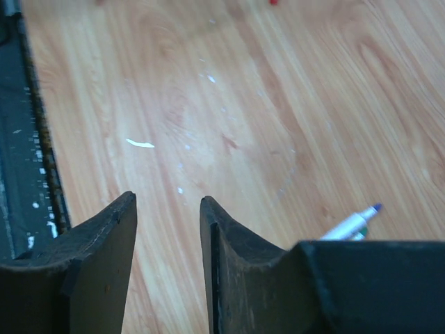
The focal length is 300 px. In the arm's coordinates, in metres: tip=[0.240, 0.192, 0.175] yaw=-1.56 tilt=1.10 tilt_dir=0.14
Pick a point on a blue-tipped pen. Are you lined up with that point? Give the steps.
Blue-tipped pen: pixel (351, 225)
Spot straight below the gripper: (214, 214)
Gap right in the image ~ 0.122 m
Gap up in the image ~ -0.012 m
Image right, in the arm's axes = (cos(yaw), sin(yaw)) = (cos(-1.56), sin(-1.56)) = (0.011, -1.000)
Image up, in the arm's axes = (-sin(yaw), cos(yaw)) = (1.000, 0.011)
Move = gap right * image right + gap up * image up = 0.122 * (0.011, -1.000) + (-0.012) * (1.000, 0.011) = (-0.011, -0.122) m
Goal = tip + move = (0.240, 0.192) + (-0.011, -0.122) = (0.229, 0.070) m
Length of the move = sqrt((-0.011)**2 + (-0.122)**2) = 0.122 m
Lined up (within 0.02 m)? 0.122 >= 0.02, so no
